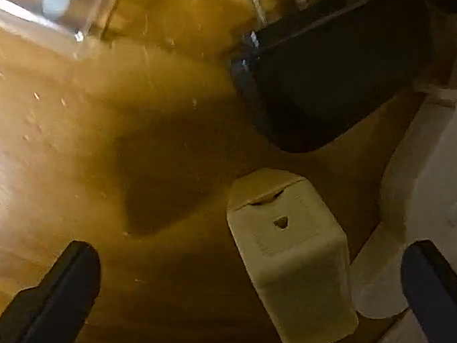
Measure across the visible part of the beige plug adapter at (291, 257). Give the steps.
Real span ≈ 2.7 cm
Edges: (249, 278), (344, 233)
Span in the image = √((344 - 249)² + (278 - 233)²) = 105 px
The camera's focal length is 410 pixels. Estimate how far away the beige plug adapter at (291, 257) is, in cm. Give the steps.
Distance from the camera = focal length · real span / span in the image = 410 · 2.7 / 105 = 10.5 cm
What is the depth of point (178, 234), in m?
0.142
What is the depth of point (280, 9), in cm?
12.9
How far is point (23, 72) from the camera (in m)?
0.116
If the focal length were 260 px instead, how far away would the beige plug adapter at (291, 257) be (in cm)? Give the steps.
Distance from the camera = focal length · real span / span in the image = 260 · 2.7 / 105 = 6.7 cm
